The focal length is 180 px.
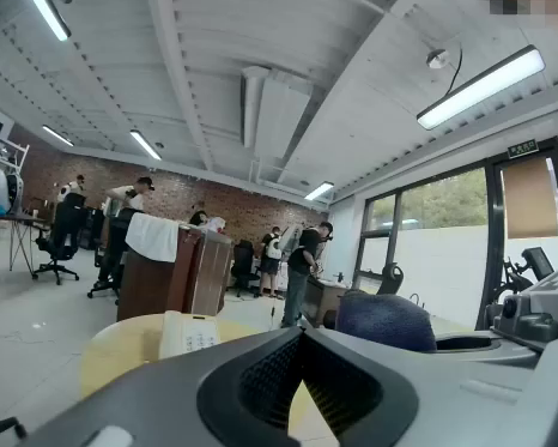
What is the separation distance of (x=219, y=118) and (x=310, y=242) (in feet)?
8.135

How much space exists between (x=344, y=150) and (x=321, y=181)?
139.9 centimetres

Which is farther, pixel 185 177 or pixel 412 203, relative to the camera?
pixel 185 177

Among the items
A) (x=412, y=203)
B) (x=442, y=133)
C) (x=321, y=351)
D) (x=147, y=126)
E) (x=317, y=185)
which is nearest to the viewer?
(x=321, y=351)

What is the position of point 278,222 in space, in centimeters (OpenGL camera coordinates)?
(-1.8, 3.5, -471.2)

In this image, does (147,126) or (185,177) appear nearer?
(147,126)

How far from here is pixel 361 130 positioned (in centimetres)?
230.2

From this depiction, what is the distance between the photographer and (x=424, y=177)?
7.888ft

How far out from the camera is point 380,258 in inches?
119.21

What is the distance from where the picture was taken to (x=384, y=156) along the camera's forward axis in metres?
2.669

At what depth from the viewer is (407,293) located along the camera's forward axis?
2257 mm

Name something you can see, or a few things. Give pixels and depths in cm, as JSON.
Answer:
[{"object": "phone", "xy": [190, 333], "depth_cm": 41.9}]

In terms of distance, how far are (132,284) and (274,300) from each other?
2781 millimetres

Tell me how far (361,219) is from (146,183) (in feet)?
13.108

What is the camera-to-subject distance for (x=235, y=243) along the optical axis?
14.445 feet

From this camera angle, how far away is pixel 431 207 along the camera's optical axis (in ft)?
7.418

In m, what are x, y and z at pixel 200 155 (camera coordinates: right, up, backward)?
(-1.771, 1.549, -3.891)

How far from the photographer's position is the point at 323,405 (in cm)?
6.8
